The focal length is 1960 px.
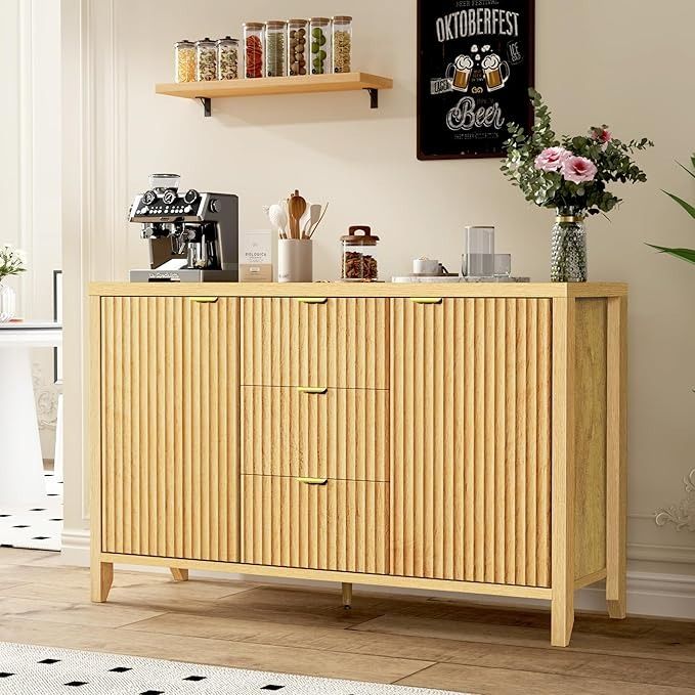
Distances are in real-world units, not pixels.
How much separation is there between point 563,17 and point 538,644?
185 centimetres

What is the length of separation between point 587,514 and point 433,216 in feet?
3.86

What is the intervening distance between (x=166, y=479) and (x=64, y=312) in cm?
120

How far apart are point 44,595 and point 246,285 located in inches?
48.1

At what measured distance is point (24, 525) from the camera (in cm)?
780

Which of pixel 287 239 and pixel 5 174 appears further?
pixel 5 174

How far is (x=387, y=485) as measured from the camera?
17.6ft

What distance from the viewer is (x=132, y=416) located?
5.84m

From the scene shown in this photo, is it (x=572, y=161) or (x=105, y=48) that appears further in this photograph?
(x=105, y=48)

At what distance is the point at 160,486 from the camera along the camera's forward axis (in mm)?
5790

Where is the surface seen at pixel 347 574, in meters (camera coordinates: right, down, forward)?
(0.00, 0.63, 5.43)

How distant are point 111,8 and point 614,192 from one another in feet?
6.49

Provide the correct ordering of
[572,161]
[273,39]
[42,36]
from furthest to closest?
1. [42,36]
2. [273,39]
3. [572,161]

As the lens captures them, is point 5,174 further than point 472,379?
Yes

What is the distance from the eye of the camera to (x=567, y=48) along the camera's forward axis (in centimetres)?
575

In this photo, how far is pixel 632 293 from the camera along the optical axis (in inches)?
224

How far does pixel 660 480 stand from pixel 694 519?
0.15 m

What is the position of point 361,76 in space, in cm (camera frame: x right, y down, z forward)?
(4, -81, 586)

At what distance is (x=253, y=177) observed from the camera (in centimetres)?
640

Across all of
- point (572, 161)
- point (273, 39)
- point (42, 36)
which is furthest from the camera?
point (42, 36)

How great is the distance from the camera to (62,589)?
6147 millimetres

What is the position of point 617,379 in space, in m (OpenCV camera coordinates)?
(0.76, 0.09, 5.52)

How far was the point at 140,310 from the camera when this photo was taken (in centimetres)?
580
